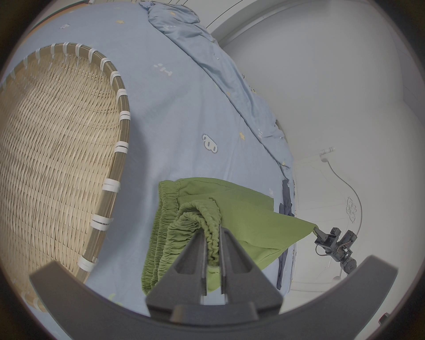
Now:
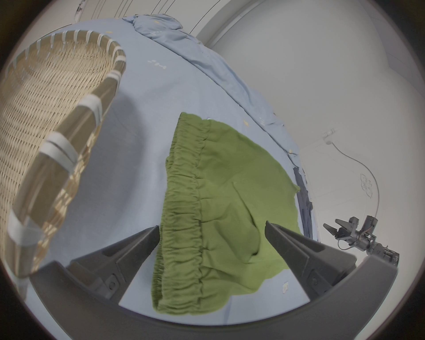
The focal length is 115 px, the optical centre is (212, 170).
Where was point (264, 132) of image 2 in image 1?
[260, 144]
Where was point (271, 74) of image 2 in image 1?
[281, 81]
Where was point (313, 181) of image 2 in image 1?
[301, 194]
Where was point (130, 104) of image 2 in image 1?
[131, 125]
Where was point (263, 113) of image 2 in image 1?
[263, 125]
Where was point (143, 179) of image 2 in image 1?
[141, 199]
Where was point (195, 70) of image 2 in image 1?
[202, 75]
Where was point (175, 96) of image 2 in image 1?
[176, 112]
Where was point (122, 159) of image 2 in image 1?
[125, 182]
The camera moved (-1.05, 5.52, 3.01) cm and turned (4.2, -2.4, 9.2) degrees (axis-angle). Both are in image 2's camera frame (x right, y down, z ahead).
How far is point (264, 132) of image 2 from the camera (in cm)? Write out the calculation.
Match in image 1: (260, 144)
Lens distortion: too large to triangulate
Depth by eye ≈ 51.5 cm
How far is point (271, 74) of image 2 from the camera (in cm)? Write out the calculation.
Match in image 1: (281, 81)
Lens distortion: too large to triangulate
Depth by eye ≈ 100.1 cm
